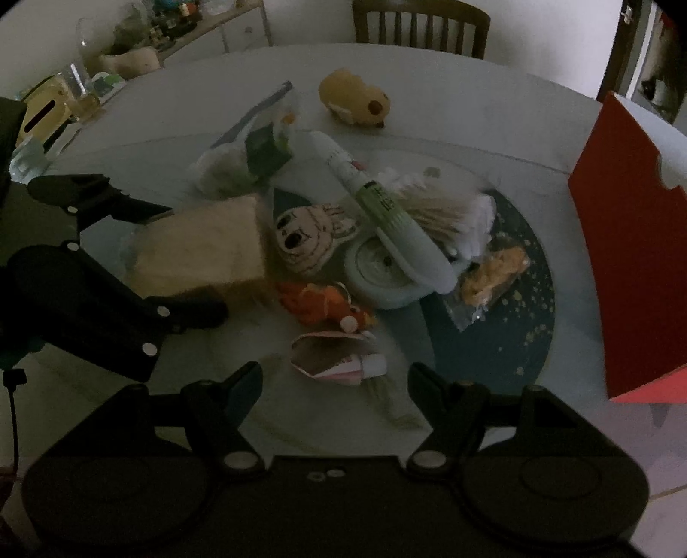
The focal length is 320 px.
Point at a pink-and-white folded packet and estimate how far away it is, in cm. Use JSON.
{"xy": [335, 356], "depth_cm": 16.0}
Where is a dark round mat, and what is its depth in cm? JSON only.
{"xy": [528, 309], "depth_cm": 17.9}
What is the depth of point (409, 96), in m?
0.313
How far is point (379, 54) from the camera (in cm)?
38.8
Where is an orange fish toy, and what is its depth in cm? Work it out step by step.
Location: (322, 305)
Opposite edges: (324, 324), (326, 285)
Size in the image = sqrt((326 - 324)^2 + (324 - 285)^2) = 39 px
Real size ≈ 2.2 cm
Depth = focal length * real size / size in the image = 320 * 2.2 / 39 = 18.1 cm
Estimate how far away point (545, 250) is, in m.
0.201
